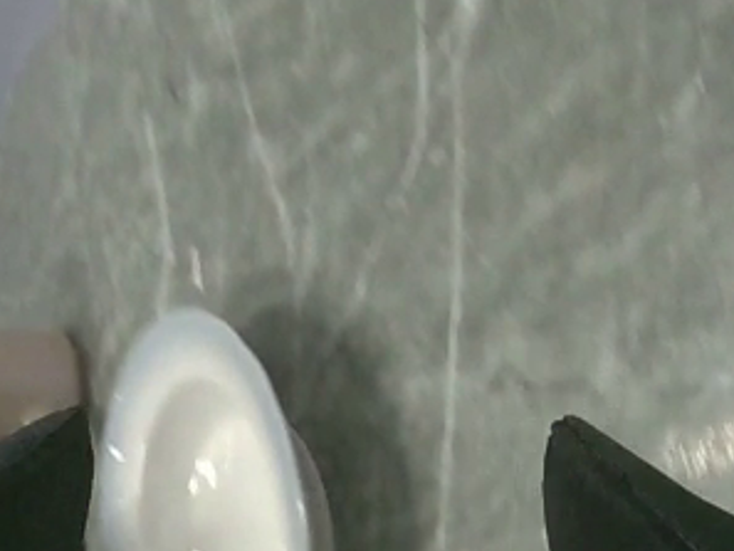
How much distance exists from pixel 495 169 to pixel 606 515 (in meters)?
0.22

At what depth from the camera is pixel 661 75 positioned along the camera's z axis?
27.0 centimetres

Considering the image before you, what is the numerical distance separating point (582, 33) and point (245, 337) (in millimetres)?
231

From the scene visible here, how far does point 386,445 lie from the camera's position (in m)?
0.37

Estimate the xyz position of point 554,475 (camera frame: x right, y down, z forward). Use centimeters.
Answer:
(2.7, 2.9, 13.9)

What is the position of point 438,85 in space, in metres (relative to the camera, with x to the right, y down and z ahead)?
(0.025, -0.068, 0.351)

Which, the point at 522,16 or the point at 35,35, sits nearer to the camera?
the point at 522,16

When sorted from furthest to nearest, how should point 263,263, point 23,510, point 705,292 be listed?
point 263,263
point 705,292
point 23,510

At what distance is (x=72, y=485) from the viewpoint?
0.14 metres

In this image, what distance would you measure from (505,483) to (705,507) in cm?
21.4

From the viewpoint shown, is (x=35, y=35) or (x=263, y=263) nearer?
(x=263, y=263)

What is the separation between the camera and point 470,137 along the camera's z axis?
13.19 inches

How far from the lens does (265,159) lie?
454 mm

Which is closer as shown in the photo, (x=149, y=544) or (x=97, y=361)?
(x=149, y=544)

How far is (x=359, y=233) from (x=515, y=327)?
97mm

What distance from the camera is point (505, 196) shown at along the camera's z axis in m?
0.32

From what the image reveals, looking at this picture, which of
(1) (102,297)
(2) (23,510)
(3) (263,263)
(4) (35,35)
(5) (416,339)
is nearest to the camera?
(2) (23,510)

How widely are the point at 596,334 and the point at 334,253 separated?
14.5 cm

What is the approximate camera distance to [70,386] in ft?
2.10

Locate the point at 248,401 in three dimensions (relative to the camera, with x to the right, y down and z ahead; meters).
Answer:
(-0.048, 0.051, 0.392)

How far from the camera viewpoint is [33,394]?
0.63 metres

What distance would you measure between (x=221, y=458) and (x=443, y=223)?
0.598 ft

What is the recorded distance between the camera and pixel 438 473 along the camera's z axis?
1.120ft
